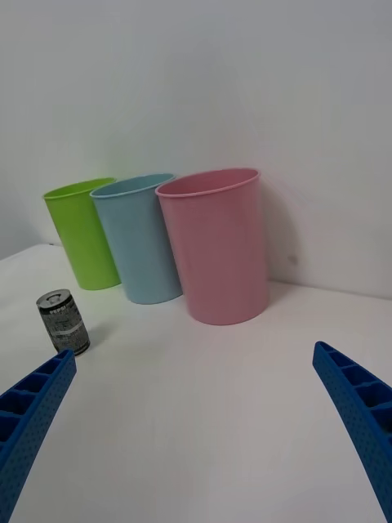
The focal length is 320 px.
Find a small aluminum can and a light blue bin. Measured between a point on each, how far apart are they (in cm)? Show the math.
Small aluminum can: pixel (64, 321), depth ≈ 49.5 cm
Light blue bin: pixel (140, 237), depth ≈ 56.8 cm
Offset in the image plane ≈ 17.1 cm
Depth offset = 56.8 − 49.5 = 7.3 cm
Straight-line distance = √(offset in the image plane² + depth offset²) = √(17.1² + 7.3²) = 18.6 cm
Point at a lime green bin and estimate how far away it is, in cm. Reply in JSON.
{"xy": [81, 233], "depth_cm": 67.1}
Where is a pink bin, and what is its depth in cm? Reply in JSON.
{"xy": [217, 243], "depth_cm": 46.1}
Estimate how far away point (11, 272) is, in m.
0.952
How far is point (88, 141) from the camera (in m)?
0.773
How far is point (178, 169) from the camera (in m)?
0.653
